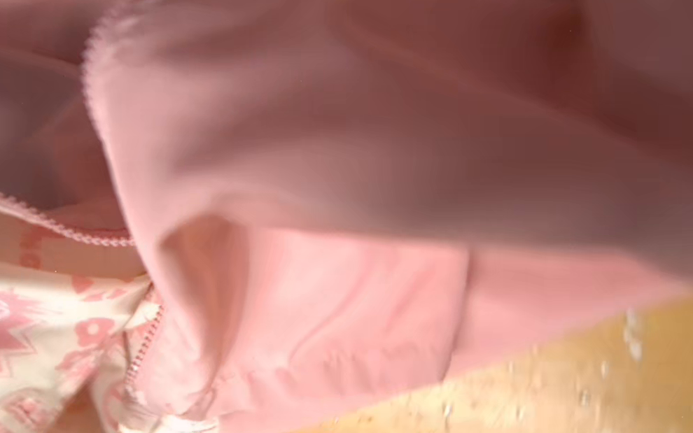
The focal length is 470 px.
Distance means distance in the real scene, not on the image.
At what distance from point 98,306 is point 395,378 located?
5.11 inches

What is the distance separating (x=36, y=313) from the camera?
0.168 m

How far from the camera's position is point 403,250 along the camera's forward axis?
19.0cm

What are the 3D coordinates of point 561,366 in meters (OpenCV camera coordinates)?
(0.086, 0.058, 0.202)

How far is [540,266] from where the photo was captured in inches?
7.47

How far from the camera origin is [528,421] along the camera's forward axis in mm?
209

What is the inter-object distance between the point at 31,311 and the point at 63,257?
2.6 cm

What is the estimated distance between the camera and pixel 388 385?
0.671 ft

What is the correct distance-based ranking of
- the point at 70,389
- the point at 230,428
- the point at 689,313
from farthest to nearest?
the point at 230,428
the point at 70,389
the point at 689,313

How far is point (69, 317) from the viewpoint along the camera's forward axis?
0.180 m

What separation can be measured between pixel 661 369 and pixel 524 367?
0.152 feet

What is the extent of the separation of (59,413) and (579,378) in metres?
0.243

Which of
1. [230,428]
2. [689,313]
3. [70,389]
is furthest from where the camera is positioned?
[230,428]

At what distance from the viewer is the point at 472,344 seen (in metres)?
0.202

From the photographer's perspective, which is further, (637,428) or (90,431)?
(90,431)

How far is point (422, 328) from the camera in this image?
198mm

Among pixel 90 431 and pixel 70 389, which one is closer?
pixel 70 389

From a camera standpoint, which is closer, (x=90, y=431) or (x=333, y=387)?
(x=333, y=387)

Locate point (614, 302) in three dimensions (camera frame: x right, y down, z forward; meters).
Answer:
(0.098, 0.031, 0.187)

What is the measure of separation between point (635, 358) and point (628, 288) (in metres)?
0.029

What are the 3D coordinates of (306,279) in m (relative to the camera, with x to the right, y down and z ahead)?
(-0.018, 0.025, 0.195)

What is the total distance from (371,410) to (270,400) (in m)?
0.050

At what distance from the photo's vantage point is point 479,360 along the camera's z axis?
8.10 inches
